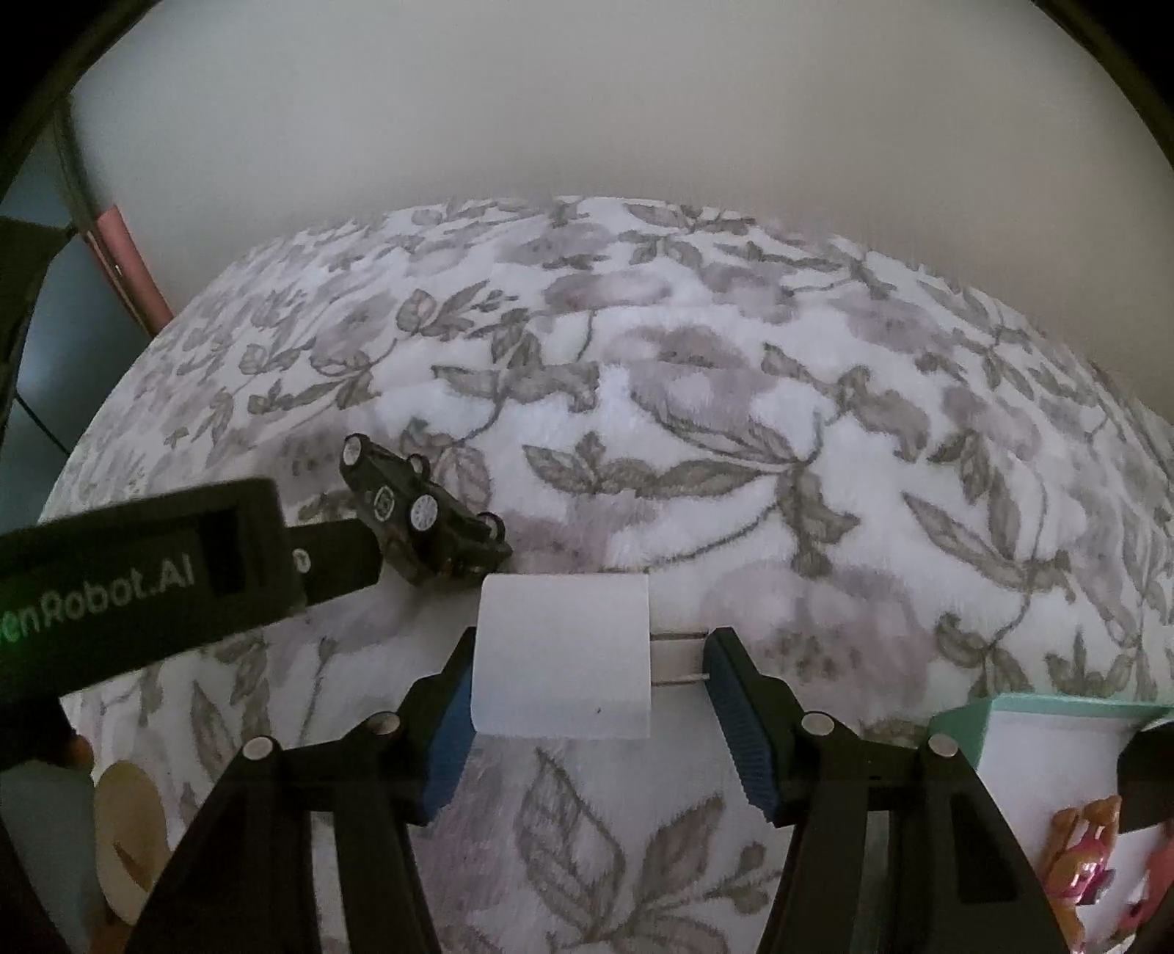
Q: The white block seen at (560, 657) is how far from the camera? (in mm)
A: About 99 millimetres.
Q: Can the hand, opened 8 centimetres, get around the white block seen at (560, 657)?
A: yes
